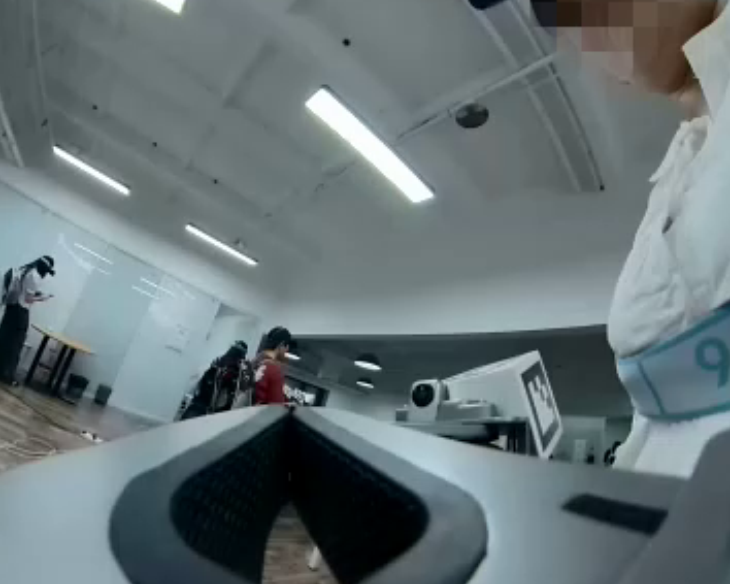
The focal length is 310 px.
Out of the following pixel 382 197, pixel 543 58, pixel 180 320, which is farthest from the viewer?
pixel 180 320

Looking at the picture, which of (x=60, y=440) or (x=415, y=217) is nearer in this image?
(x=60, y=440)

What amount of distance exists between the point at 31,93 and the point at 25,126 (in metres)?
0.876

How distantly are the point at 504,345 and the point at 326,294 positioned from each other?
256.3cm

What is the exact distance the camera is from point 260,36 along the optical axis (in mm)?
2021

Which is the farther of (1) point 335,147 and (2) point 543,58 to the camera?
(1) point 335,147

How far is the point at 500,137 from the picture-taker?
2633 mm

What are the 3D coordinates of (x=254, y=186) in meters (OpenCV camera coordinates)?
(-1.537, -1.508, 4.075)

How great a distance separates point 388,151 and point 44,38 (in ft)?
14.150

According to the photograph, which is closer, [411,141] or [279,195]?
[411,141]

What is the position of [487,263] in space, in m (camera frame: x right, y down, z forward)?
(1.280, -0.283, 3.259)

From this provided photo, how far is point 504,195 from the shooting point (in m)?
3.284

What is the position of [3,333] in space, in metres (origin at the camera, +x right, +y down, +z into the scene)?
(-3.773, 0.581, 1.948)

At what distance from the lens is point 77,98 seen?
260.1cm

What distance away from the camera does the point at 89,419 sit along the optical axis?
256.6cm

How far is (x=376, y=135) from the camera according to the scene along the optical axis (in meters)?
1.938

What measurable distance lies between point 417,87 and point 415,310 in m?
2.316

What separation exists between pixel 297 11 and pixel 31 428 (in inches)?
158.88

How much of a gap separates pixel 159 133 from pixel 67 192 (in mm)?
1913

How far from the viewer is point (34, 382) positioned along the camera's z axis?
2.481 meters

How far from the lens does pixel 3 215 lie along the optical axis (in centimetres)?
248.7

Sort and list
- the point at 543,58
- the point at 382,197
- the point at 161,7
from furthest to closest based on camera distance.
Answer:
the point at 382,197, the point at 161,7, the point at 543,58

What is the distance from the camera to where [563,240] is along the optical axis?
9.130 feet
